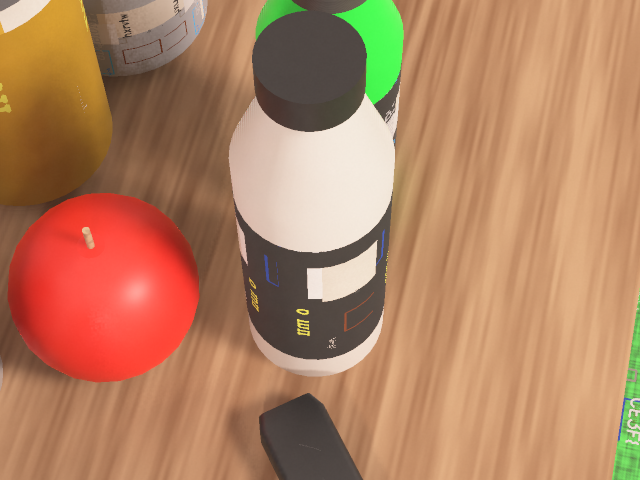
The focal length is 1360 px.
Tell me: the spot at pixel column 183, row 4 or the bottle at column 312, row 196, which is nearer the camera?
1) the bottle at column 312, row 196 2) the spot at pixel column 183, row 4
1
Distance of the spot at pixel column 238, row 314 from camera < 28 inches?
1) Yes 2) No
1
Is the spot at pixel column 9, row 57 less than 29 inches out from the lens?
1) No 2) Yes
2
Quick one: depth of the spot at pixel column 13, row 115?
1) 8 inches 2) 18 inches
2
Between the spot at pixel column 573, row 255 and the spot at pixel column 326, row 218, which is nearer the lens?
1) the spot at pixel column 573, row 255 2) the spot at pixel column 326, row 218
2
